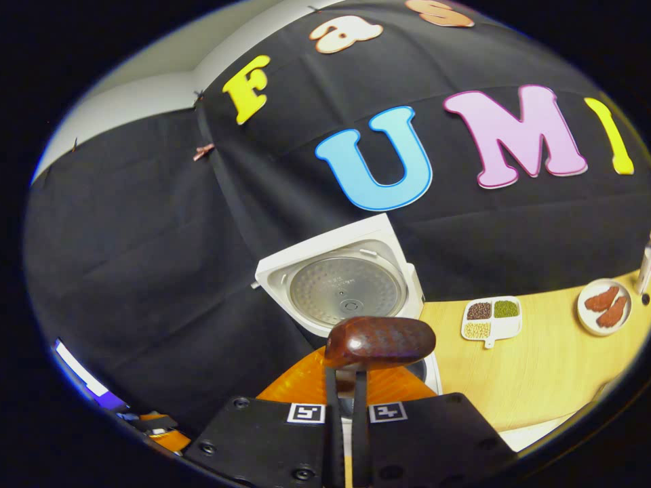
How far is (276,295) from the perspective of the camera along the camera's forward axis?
356 mm

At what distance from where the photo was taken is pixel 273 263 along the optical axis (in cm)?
33.1

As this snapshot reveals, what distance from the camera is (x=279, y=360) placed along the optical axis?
0.88 metres

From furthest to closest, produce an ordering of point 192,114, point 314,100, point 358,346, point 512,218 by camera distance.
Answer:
point 192,114 > point 314,100 > point 512,218 > point 358,346

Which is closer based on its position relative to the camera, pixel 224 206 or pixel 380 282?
pixel 380 282

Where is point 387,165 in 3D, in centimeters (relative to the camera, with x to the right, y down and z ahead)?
(18.0, -26.6, 59.7)

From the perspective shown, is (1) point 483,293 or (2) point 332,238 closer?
(2) point 332,238

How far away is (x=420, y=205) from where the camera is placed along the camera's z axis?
599 millimetres

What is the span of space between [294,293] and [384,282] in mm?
150

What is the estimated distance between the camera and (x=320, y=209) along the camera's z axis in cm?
76.8

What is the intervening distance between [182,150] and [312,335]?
51.33 inches

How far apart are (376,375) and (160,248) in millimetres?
1069

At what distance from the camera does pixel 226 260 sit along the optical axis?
1010mm

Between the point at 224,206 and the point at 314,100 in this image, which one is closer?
the point at 314,100

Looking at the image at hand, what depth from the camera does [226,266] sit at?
100.9cm

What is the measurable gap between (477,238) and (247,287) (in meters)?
1.00

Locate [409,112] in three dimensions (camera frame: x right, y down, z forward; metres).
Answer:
(0.224, -0.419, 0.475)

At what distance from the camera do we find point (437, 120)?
1.486ft

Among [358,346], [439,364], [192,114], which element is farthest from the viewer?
[192,114]

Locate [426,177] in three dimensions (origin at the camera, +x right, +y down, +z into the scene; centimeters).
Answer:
(28.2, -21.9, 55.2)

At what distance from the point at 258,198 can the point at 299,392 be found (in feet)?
2.91

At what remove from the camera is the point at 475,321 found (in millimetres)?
431

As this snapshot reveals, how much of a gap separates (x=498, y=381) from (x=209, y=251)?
1.18 meters
